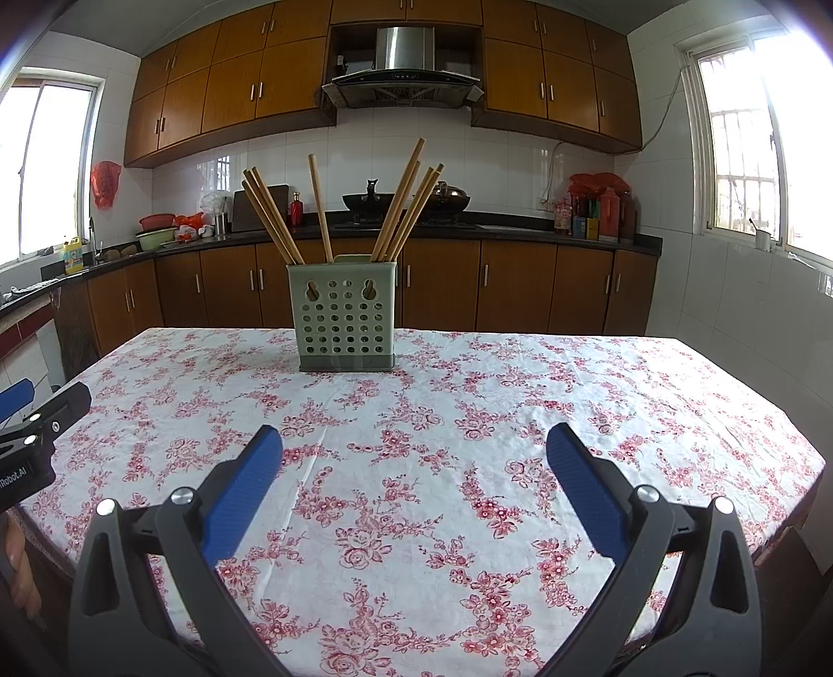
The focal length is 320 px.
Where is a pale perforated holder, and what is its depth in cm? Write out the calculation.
Position in the image: (342, 302)
Edges: (292, 312), (393, 312)
Span in pixels = 393 - 292 = 101 px
Physical span ≈ 12.7 cm
Distance = focal length * physical span / span in pixels = 320 * 12.7 / 101 = 40.2 cm
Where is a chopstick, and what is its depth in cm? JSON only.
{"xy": [391, 217], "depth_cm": 31.5}
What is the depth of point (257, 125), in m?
1.442
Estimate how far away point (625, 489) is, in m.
0.067
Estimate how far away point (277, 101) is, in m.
1.309
